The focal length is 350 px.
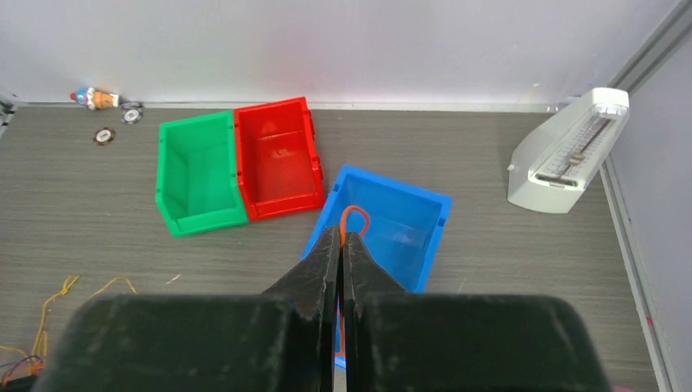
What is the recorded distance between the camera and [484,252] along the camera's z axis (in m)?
0.529

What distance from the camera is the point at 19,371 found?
497mm

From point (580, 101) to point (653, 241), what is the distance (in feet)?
0.897

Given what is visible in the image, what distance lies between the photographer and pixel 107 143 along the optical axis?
2.161 feet

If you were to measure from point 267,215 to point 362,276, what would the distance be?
0.467m

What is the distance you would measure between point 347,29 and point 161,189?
1.199 ft

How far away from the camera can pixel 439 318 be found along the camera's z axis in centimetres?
3.3

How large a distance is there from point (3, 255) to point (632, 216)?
1027 millimetres

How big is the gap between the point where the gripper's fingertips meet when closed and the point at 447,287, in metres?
0.407

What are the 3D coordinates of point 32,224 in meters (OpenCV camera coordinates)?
(-0.538, 0.047, 0.595)

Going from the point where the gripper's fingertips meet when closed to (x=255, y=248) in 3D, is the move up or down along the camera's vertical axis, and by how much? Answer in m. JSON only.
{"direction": "down", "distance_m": 0.064}

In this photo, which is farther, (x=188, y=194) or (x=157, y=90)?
(x=157, y=90)

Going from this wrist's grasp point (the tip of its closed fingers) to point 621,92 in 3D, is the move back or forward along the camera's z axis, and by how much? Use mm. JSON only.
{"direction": "forward", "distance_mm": 245}

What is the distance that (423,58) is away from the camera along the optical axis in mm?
570

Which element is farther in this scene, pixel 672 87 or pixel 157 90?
pixel 157 90

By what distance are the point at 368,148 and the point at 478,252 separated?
0.820 feet

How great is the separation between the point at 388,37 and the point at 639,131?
0.426 m

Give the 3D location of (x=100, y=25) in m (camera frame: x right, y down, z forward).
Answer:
(-0.388, -0.269, 0.548)

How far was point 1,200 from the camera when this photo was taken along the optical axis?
619mm

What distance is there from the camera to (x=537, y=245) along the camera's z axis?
0.529 m

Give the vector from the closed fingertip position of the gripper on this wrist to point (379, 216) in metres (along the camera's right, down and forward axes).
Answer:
(0.052, 0.014, 0.409)

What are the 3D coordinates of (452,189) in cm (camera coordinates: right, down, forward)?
(17.0, -1.2, 57.6)

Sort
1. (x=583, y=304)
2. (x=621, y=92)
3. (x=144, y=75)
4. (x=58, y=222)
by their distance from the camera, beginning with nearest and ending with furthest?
(x=621, y=92) < (x=583, y=304) < (x=58, y=222) < (x=144, y=75)

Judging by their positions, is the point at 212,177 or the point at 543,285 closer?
the point at 543,285

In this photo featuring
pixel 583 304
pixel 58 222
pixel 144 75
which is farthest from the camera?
pixel 144 75

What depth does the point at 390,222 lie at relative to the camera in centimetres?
55.3

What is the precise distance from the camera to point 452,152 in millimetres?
606
